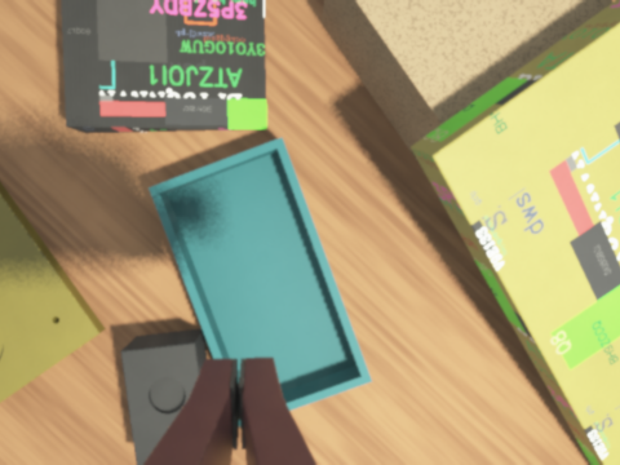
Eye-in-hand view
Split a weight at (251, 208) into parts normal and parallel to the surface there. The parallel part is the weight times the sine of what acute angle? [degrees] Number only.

0

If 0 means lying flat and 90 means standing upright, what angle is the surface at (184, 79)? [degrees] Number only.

15

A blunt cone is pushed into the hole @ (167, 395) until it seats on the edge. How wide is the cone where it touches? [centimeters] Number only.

1.9

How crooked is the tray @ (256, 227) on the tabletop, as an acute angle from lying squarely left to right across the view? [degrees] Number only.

70

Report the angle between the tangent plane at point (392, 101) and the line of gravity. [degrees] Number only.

0

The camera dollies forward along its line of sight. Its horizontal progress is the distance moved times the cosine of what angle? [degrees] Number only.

85

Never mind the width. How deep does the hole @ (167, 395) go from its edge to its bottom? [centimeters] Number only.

0.4

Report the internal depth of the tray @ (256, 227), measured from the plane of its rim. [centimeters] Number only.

1.9

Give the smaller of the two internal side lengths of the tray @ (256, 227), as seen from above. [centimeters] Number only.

6.5

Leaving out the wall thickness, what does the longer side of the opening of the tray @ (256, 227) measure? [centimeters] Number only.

12.7

